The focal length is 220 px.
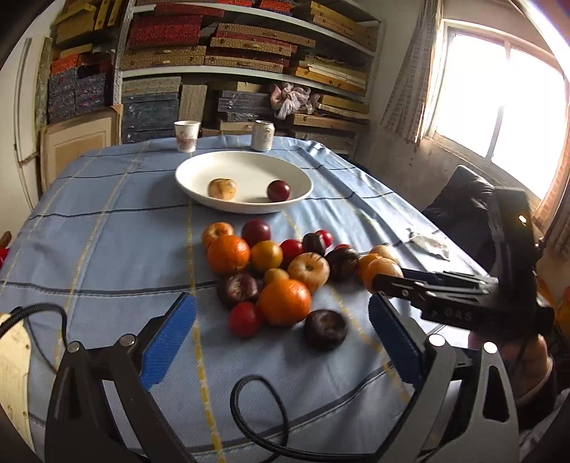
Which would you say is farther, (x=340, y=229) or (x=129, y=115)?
(x=129, y=115)

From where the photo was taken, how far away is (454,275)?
17.2 centimetres

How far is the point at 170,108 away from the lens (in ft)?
3.57

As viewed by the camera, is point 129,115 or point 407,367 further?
point 129,115

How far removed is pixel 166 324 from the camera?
78 mm

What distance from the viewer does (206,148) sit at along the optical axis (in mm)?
585

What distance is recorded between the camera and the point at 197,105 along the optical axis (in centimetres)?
117.2

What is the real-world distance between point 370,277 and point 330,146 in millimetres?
1647

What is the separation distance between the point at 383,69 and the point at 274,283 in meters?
2.03

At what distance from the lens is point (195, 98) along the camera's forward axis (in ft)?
3.72

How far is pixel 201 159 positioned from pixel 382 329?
0.45m

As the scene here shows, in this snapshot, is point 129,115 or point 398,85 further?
point 398,85

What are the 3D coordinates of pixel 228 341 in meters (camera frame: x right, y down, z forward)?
(-0.047, 0.093, 0.173)

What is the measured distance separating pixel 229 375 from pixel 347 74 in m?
1.88

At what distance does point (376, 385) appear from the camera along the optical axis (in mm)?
143

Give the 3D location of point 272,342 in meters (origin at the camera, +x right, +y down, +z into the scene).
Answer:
(-0.009, 0.095, 0.178)

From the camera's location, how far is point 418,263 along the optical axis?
12.37 inches
